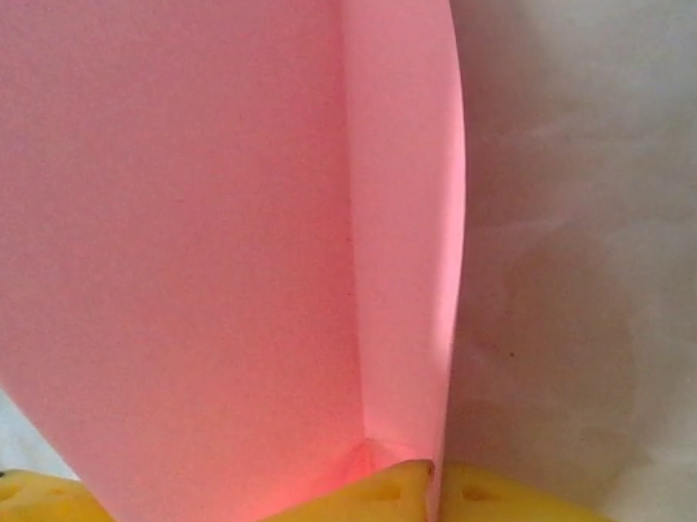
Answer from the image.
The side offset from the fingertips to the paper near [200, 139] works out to 1.5 in to the left.
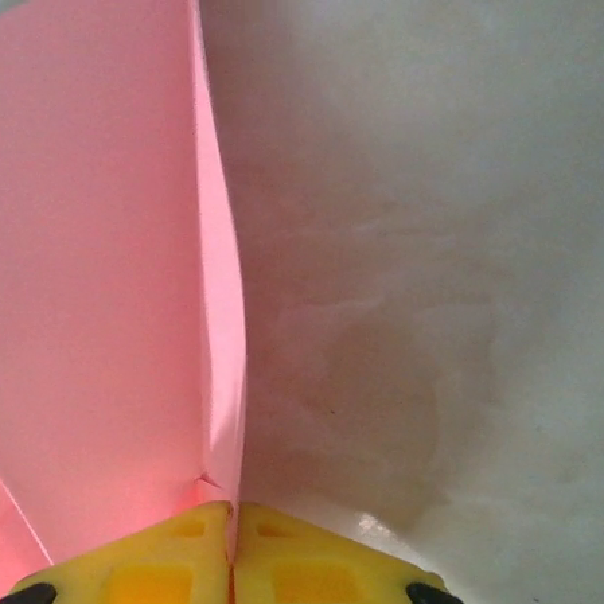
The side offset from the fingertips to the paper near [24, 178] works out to 1.7 in to the left.
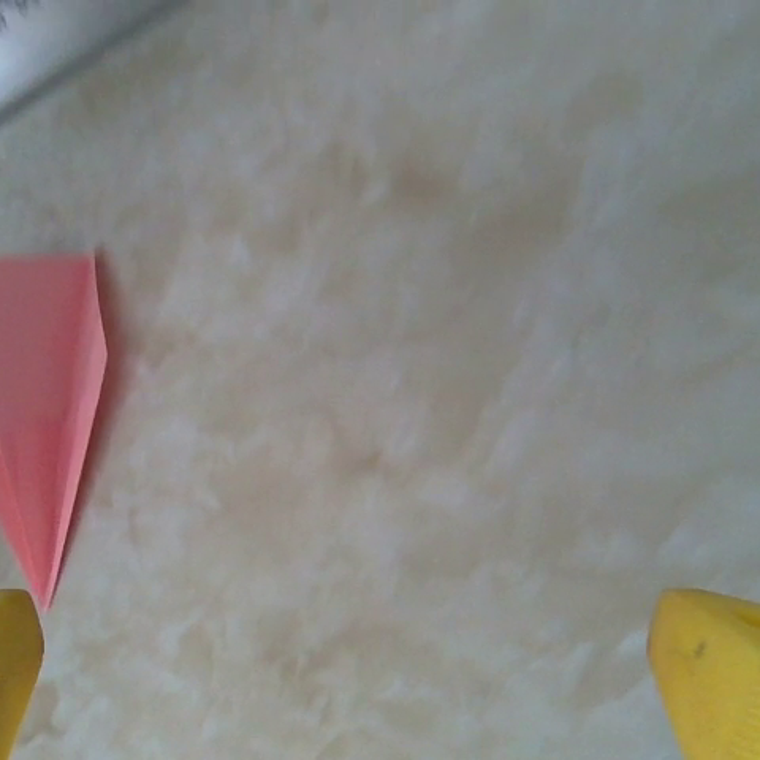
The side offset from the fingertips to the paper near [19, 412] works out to 6.9 in to the left.
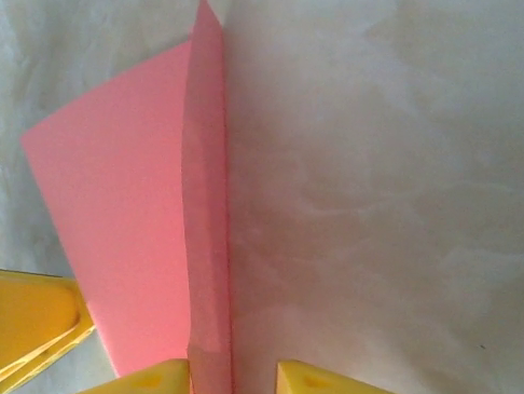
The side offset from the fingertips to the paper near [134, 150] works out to 1.6 in to the left.
